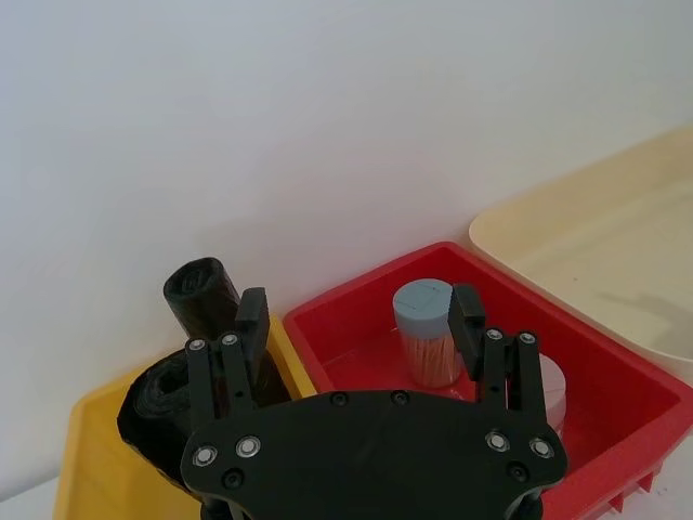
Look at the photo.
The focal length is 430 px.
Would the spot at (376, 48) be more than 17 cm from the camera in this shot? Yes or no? yes
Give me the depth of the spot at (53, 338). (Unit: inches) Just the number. 13.4
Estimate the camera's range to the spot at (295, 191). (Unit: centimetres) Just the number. 36.0
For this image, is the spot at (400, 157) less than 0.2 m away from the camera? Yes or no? no
